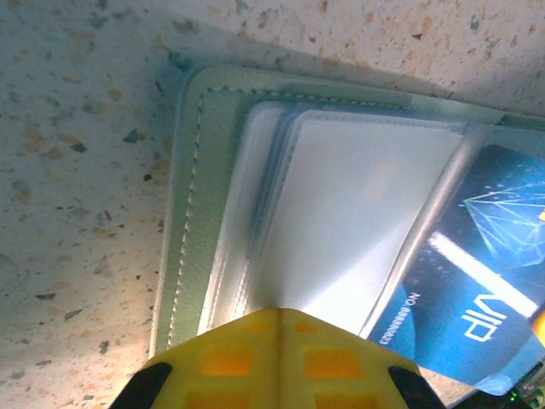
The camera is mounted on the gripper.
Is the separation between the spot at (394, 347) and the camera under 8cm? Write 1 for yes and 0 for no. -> 0
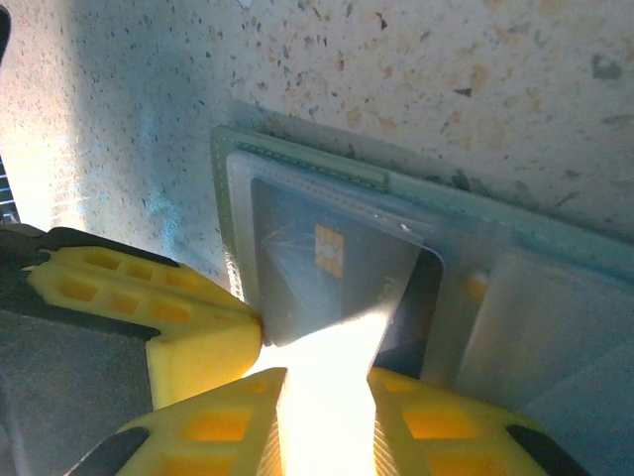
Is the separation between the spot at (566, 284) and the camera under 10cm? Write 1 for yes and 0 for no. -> 1
